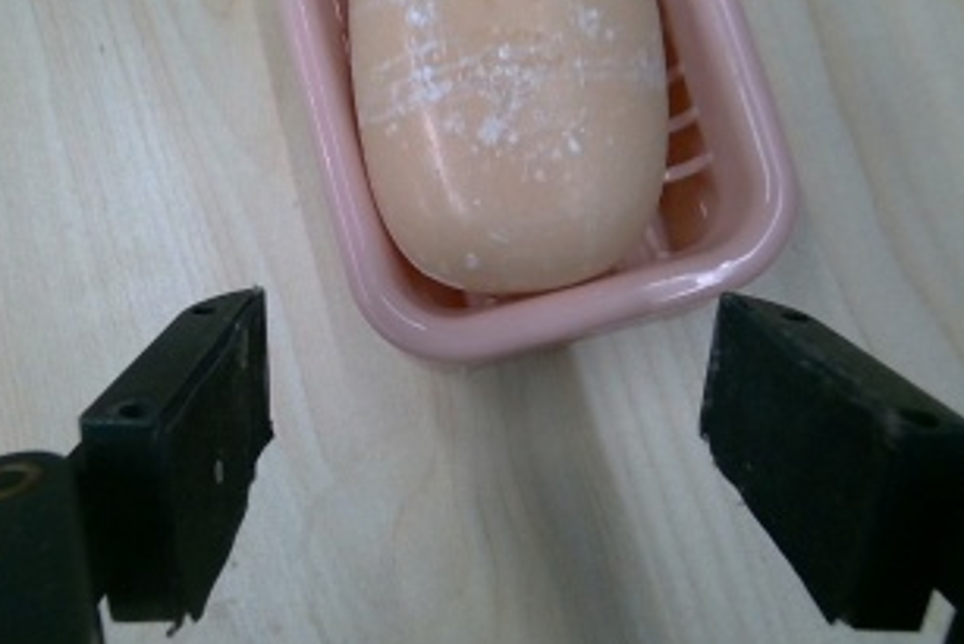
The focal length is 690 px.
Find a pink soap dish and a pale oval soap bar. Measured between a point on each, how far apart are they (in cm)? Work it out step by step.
Pink soap dish: at (717, 230), depth ≈ 13.2 cm
Pale oval soap bar: at (507, 26), depth ≈ 11.9 cm
Offset in the image plane ≈ 5.5 cm
Depth offset = 13.2 - 11.9 = 1.3 cm
Total distance = √(offset in the image plane² + depth offset²) = √(5.5² + 1.3²) = 5.7 cm
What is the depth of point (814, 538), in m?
0.07
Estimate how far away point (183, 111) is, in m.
0.17
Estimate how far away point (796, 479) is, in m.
0.08
